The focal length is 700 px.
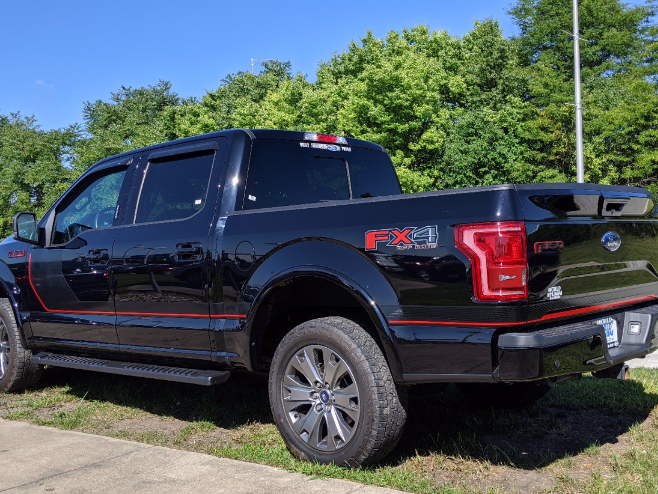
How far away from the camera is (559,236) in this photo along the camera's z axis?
3.54m

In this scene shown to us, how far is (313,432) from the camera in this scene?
163 inches

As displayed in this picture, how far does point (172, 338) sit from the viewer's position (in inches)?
193

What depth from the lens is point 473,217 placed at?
340 centimetres

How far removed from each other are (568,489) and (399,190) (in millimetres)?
2837

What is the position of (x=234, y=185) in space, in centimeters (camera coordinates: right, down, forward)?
(-63, -41, 470)

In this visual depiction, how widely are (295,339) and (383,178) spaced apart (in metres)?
2.07

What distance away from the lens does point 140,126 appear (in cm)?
5552

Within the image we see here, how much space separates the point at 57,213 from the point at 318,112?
91.3 feet

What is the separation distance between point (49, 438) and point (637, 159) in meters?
29.5

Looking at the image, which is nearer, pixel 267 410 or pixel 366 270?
pixel 366 270

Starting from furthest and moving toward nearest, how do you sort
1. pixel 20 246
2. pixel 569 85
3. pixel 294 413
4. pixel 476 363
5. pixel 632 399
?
pixel 569 85
pixel 20 246
pixel 632 399
pixel 294 413
pixel 476 363

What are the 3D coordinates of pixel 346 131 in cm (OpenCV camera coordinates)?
(80, -515, 3144)

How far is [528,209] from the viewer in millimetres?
3410

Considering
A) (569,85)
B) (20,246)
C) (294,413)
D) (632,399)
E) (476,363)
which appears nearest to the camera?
(476,363)

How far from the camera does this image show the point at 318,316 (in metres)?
4.67

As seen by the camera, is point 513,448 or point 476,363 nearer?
point 476,363

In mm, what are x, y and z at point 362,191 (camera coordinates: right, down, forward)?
(260, -434, 5532)

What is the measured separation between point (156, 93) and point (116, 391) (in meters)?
60.3

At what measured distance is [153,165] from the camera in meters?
5.38

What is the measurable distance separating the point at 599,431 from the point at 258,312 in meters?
2.40

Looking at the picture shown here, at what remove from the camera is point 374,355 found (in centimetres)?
387

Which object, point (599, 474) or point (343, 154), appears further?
point (343, 154)
